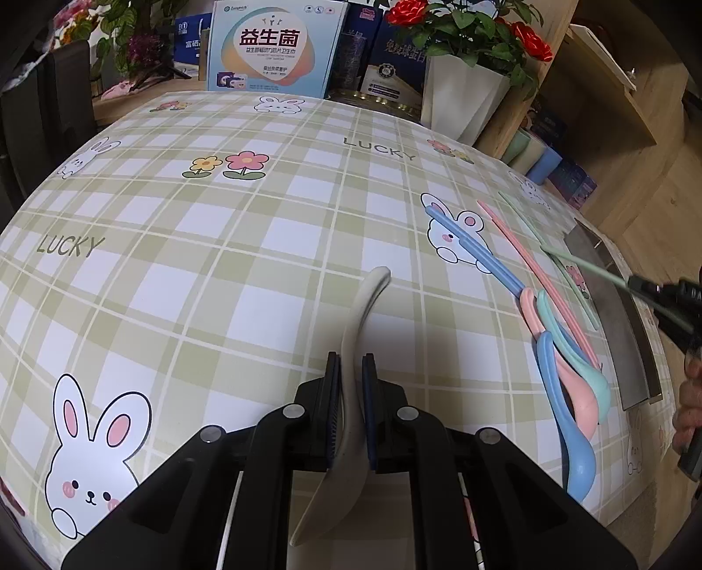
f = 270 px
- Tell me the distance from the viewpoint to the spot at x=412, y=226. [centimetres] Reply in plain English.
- Looking through the camera, the spot at x=412, y=226 is about 21.4 cm away.
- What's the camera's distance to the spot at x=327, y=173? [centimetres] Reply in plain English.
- The range from the camera to the spot at x=327, y=173 is 23.2 cm.
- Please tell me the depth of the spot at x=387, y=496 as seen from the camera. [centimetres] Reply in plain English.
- The camera sees the spot at x=387, y=496 at a depth of 9.8 cm.
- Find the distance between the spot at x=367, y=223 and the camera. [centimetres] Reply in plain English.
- Looking through the camera, the spot at x=367, y=223 is about 20.2 cm away.
